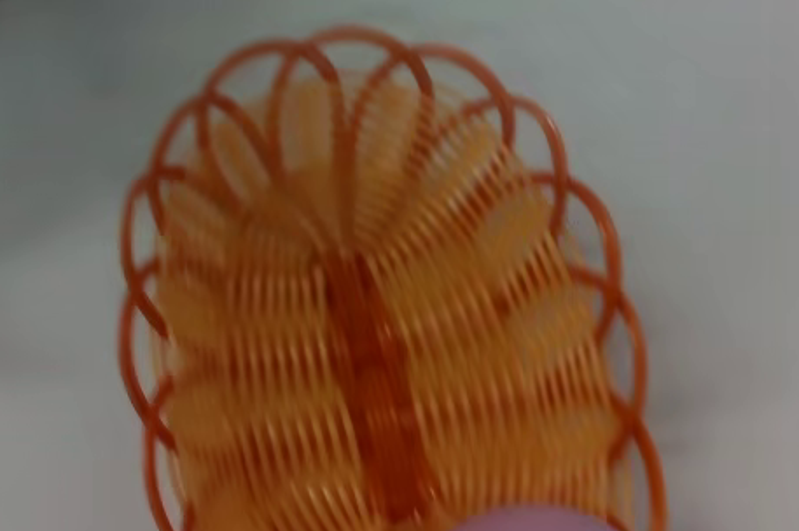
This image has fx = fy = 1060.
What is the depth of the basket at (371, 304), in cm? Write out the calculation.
True span: about 14.2 cm
Edge pixels: (122, 374), (621, 273)
Span in the image = sqrt((621 - 122)^2 + (374 - 273)^2) = 509 px
Distance = focal length * true span / span in the image = 1060 * 14.2 / 509 = 29.6 cm
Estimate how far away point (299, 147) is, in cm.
30.3
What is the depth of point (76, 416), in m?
0.291
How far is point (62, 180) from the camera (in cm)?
32.3
